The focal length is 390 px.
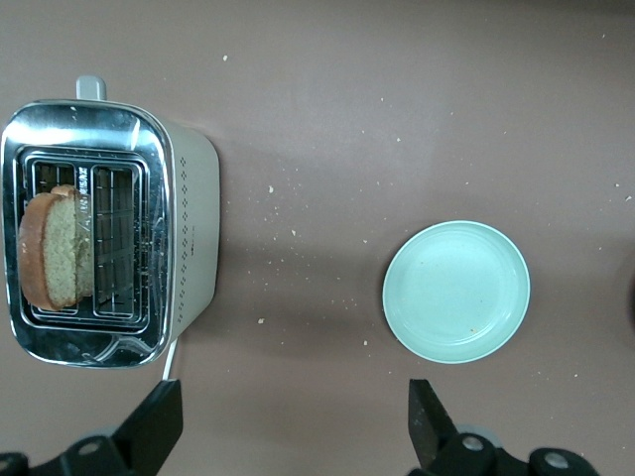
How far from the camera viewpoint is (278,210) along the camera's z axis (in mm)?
521

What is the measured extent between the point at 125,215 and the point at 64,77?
258 millimetres

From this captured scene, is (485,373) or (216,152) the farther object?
(485,373)

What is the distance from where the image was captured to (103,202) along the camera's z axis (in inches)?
14.01

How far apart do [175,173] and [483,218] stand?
15.55 inches

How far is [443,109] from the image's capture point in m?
0.500

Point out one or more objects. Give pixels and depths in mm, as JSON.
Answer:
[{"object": "toaster", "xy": [107, 260], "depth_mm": 365}]

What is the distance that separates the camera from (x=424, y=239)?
0.516 meters

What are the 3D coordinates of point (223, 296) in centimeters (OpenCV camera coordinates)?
(-13.6, 7.5, 53.9)

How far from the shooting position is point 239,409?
56.6 centimetres

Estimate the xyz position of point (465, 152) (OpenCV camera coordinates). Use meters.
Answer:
(0.192, -0.120, 0.508)

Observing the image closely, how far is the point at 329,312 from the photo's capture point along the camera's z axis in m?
0.542

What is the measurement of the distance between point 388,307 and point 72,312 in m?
0.365

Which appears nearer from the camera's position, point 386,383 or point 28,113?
point 28,113

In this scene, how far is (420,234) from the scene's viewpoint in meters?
0.508

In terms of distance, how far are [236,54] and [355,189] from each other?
9.16 inches

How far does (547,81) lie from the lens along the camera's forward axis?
0.493 metres

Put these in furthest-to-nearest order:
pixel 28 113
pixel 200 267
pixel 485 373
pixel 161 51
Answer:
pixel 485 373, pixel 161 51, pixel 200 267, pixel 28 113
